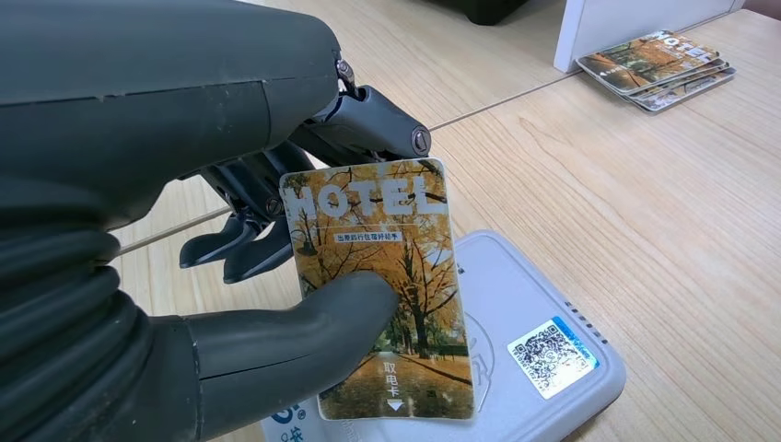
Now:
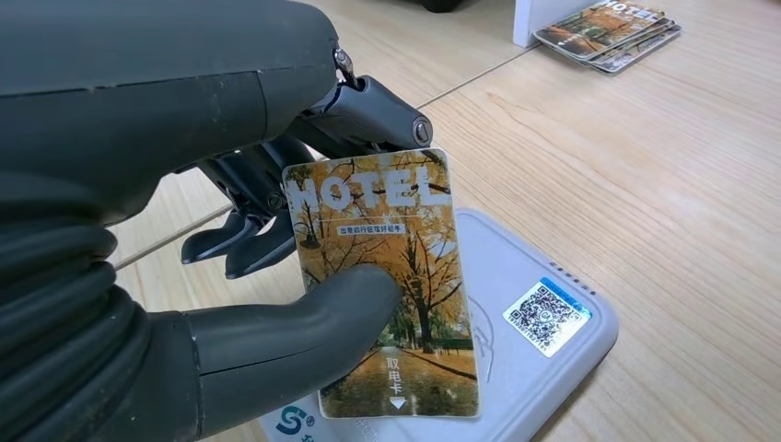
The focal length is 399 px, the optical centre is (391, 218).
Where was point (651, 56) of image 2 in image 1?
[698, 98]
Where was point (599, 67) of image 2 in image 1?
[639, 104]
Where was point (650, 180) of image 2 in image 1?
[676, 233]
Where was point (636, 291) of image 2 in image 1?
[643, 352]
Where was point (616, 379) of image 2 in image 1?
out of view
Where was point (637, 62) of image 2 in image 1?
[682, 102]
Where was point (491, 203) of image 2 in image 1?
[505, 235]
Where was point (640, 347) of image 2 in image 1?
[637, 413]
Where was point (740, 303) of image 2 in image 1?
[753, 383]
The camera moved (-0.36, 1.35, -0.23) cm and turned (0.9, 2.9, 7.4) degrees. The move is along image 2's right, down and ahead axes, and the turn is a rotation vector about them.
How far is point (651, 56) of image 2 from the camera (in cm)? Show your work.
In image 1: (698, 98)
Lens distortion: small
With the camera's turn undone = (698, 98) rotated by (-0.9, -2.9, -7.4) degrees = (649, 73)
Disparity in y = 73 - 56 = 17 px
Pixels from centre = 73 - 218 = -145 px
Depth = (focal length · move down - pixels from centre · move ahead) / disparity = (399 · 1.35 - (-145) · (-0.23)) / 17 = (538.65 - 33.35) / 17 = 505.3 / 17 = 29.7 cm
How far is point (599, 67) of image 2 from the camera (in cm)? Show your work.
In image 1: (639, 104)
Lens distortion: small
With the camera's turn undone = (639, 104) rotated by (-0.9, -2.9, -7.4) degrees = (595, 85)
Disparity in y = 85 - 67 = 18 px
Pixels from centre = 85 - 218 = -133 px
Depth = (focal length · move down - pixels from centre · move ahead) / disparity = (399 · 1.35 - (-133) · (-0.23)) / 18 = (538.65 - 30.59) / 18 = 508.06 / 18 = 28.2 cm
